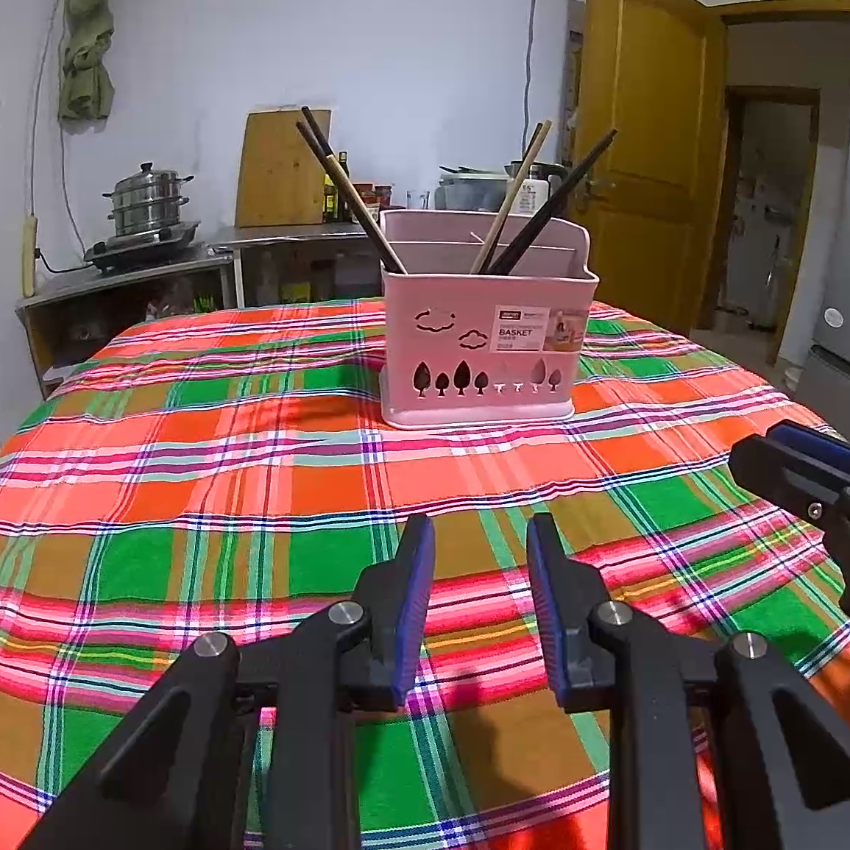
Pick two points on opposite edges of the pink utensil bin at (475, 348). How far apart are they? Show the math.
Physical size ≈ 13.8 cm
Opposite edges: (386, 318), (586, 324)
Apparent size = √((586 − 386)² + (324 − 318)²) = 200 px
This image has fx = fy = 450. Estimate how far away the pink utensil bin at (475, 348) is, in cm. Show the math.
Depth = focal length × physical size ÷ apparent size = 450 × 13.8 ÷ 200 = 31.1 cm
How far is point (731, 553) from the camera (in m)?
0.219
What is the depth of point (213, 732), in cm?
4.5
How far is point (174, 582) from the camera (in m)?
0.169
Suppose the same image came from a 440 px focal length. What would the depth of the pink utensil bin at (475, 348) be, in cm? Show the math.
Depth = focal length × physical size ÷ apparent size = 440 × 13.8 ÷ 200 = 30.4 cm
